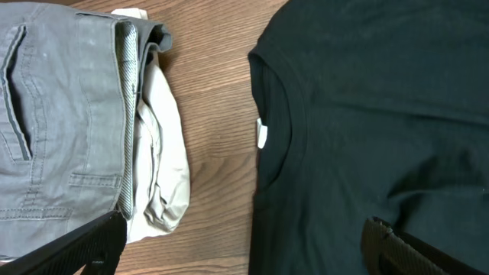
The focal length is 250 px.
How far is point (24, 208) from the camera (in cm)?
22.5
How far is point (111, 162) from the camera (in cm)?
23.2
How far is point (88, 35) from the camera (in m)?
0.208
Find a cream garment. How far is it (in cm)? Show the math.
Location: (160, 165)
Endpoints: (156, 235), (167, 82)
Size in the image = sqrt((167 - 156)**2 + (235 - 82)**2) = 153 px
Physical size ~ 18.1 cm
Distance = focal length * physical size / size in the image = 250 * 18.1 / 153 = 29.6 cm
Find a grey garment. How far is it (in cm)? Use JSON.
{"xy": [69, 63], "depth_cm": 21.8}
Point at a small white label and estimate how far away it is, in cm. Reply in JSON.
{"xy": [262, 129], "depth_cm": 30.0}
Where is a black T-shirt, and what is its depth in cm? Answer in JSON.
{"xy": [370, 66], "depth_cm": 29.3}
